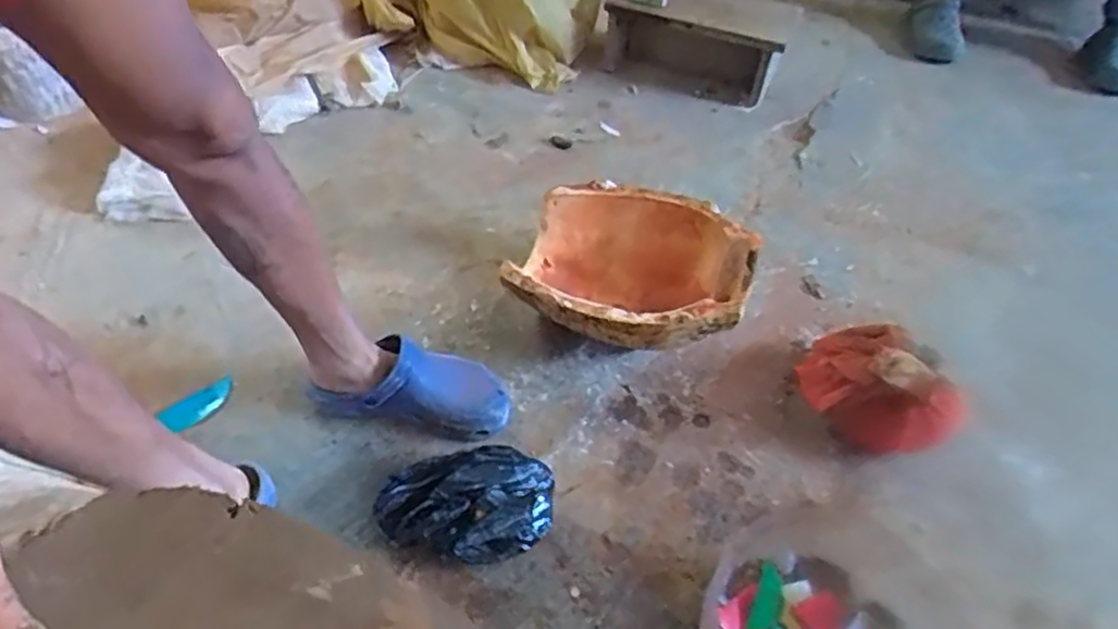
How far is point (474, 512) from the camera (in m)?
0.822
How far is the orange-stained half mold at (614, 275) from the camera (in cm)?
106.7
